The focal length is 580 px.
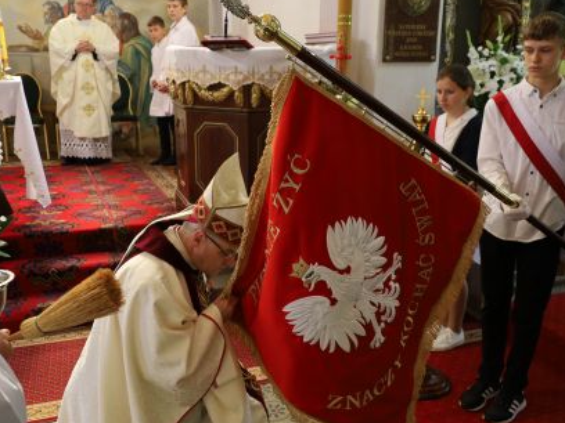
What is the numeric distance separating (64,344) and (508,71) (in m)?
3.51

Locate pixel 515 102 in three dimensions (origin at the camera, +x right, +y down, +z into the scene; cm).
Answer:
(105, -49, 261)

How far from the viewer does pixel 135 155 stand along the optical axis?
7984mm

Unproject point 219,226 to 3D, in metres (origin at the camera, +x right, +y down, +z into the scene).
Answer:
(-0.21, 0.05, 1.88)

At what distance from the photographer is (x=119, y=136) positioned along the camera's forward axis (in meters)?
8.31

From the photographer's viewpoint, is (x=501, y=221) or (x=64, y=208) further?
(x=64, y=208)

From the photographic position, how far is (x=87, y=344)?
2001 millimetres

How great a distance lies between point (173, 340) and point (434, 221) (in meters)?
0.88

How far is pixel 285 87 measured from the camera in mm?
1546

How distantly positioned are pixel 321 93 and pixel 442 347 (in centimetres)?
243

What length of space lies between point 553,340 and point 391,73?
2.48 metres

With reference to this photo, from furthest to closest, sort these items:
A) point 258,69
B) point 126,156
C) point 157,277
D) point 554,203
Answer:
point 126,156 → point 258,69 → point 554,203 → point 157,277

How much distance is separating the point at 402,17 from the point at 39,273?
3455 millimetres

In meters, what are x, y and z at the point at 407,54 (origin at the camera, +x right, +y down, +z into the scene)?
(1.05, -1.32, 4.88)

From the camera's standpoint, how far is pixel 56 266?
411 cm

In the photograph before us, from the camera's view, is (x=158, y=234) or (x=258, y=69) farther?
(x=258, y=69)

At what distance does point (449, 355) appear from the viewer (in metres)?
3.45

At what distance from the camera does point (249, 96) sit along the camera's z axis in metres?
4.36

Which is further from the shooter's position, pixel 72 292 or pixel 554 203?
pixel 554 203

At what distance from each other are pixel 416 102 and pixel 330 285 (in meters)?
3.81

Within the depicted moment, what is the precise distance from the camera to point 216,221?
6.15 feet

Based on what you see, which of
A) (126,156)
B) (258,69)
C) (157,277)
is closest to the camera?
(157,277)

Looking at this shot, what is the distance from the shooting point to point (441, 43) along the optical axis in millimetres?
5046
